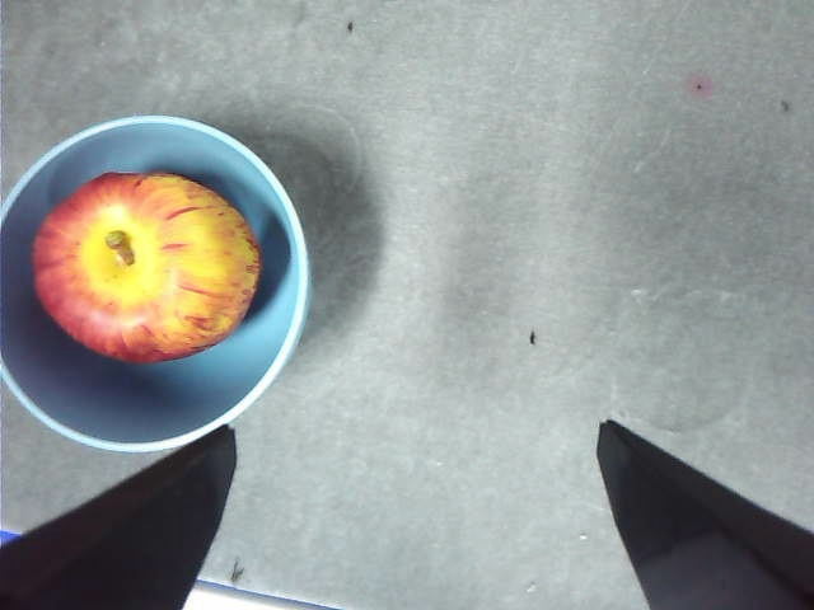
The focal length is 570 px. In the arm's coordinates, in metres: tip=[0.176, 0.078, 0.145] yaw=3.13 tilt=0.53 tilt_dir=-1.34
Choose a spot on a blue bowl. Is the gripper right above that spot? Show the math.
Blue bowl: pixel (274, 369)
Spot straight below the gripper: (457, 414)
Error right in the picture ≈ -0.059 m
Error up in the picture ≈ 0.017 m
Picture right, in the arm's axes = (cos(yaw), sin(yaw)) = (cos(3.13), sin(3.13)) = (-1.000, 0.012)
Picture up, in the arm's axes = (-sin(yaw), cos(yaw)) = (-0.012, -1.000)
Move = error right × picture right + error up × picture up = -0.059 × (-1.000, 0.012) + 0.017 × (-0.012, -1.000) = (0.059, -0.018) m
Target = tip + move = (0.176, 0.078) + (0.059, -0.018) = (0.235, 0.060) m
Length of the move = √(0.059² + (-0.018)²) = 0.062 m
Lined up (within 0.02 m)? 0.062 ≥ 0.02, so no
